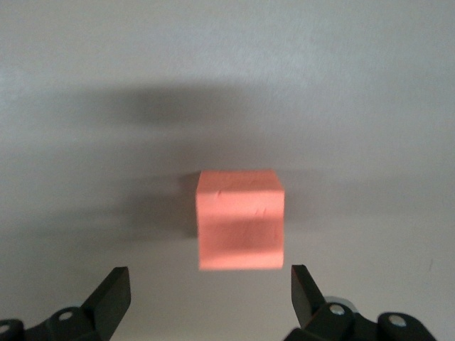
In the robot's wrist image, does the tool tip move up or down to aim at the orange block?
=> Up
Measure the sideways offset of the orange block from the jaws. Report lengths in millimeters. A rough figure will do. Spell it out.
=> Nineteen millimetres to the right
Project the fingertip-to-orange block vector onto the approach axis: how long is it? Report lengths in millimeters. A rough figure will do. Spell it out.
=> Thirty-seven millimetres
